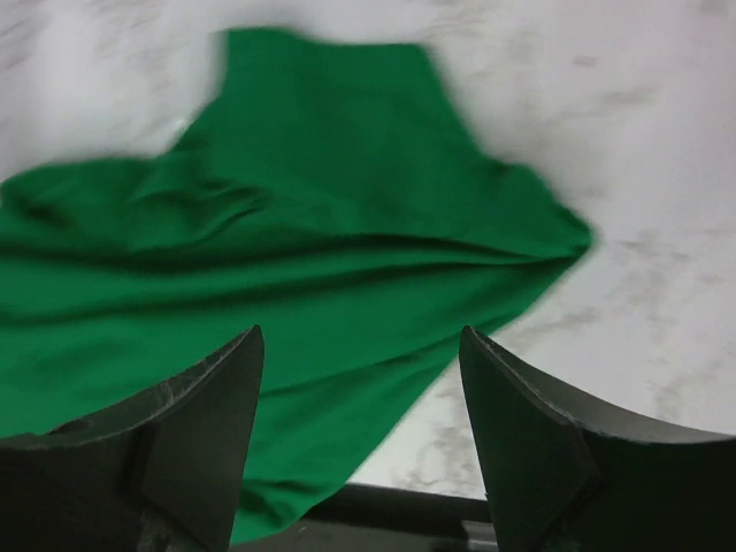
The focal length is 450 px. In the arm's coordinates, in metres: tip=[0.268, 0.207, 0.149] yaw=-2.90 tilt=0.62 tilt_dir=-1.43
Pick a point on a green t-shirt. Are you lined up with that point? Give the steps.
Green t-shirt: at (328, 209)
Where the gripper would land if it went straight down: (346, 259)
Offset right in the image ~ -0.010 m
Offset up in the image ~ 0.029 m
Image right, in the arm's axes = (cos(yaw), sin(yaw)) = (cos(-2.90), sin(-2.90)) = (-0.971, -0.239)
Image up, in the arm's axes = (-sin(yaw), cos(yaw)) = (0.239, -0.971)
Move = offset right * image right + offset up * image up = -0.010 * (-0.971, -0.239) + 0.029 * (0.239, -0.971) = (0.017, -0.026) m
New position = tip + move = (0.268, 0.207) + (0.017, -0.026) = (0.285, 0.181) m
Length of the move = sqrt(0.017**2 + (-0.026)**2) = 0.031 m
Lined up (within 0.02 m)? 0.031 >= 0.02, so no
